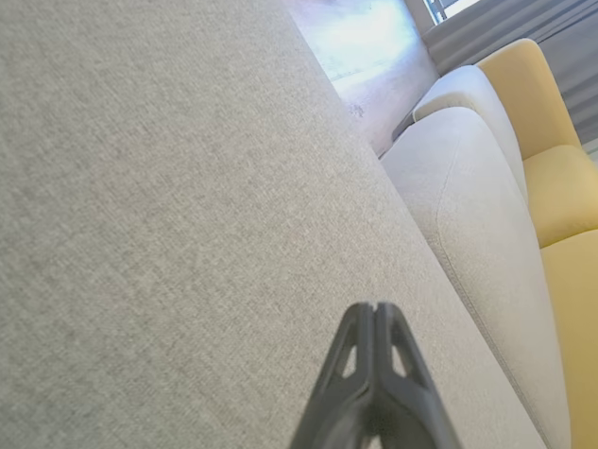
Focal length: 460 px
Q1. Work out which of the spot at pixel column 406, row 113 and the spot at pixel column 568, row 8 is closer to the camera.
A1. the spot at pixel column 406, row 113

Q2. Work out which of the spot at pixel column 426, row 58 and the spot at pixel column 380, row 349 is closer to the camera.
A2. the spot at pixel column 380, row 349

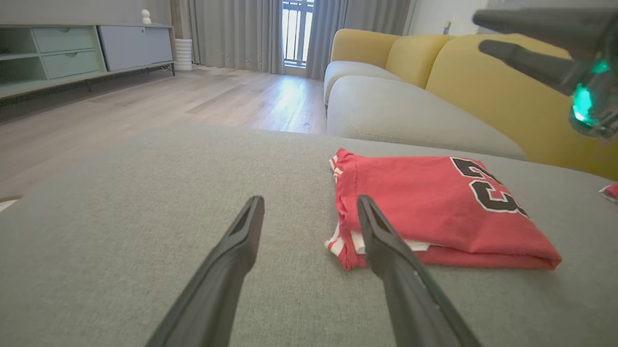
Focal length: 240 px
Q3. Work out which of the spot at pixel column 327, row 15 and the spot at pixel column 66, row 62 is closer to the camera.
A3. the spot at pixel column 66, row 62

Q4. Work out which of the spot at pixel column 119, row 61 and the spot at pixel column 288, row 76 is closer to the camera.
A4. the spot at pixel column 119, row 61

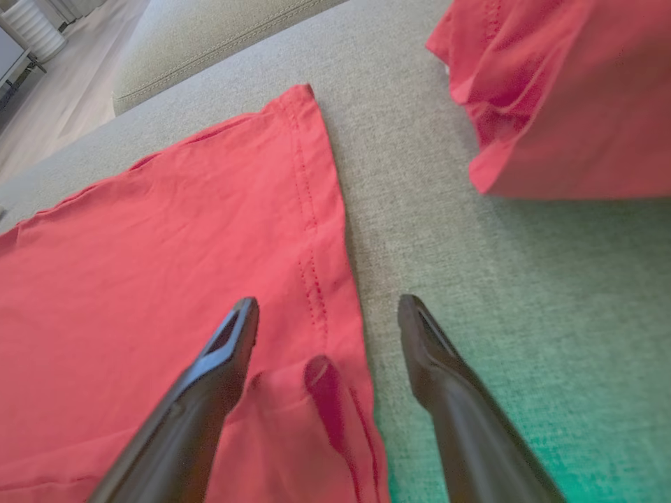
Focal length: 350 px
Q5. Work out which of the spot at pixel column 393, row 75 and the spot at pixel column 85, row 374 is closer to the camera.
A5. the spot at pixel column 85, row 374

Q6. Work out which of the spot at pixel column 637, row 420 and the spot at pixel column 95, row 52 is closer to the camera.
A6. the spot at pixel column 637, row 420

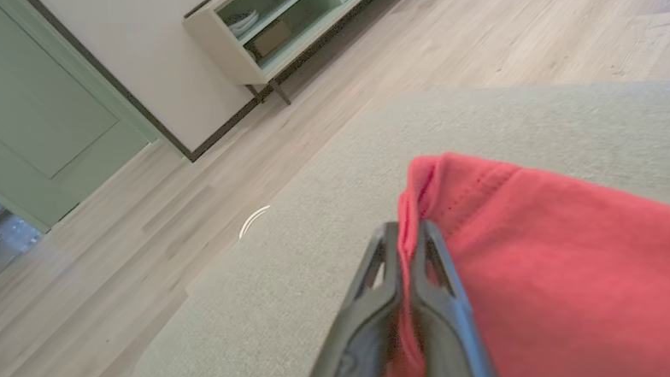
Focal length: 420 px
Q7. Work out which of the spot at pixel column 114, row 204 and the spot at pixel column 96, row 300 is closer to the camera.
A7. the spot at pixel column 96, row 300

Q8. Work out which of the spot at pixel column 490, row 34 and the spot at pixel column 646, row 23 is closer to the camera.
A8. the spot at pixel column 646, row 23

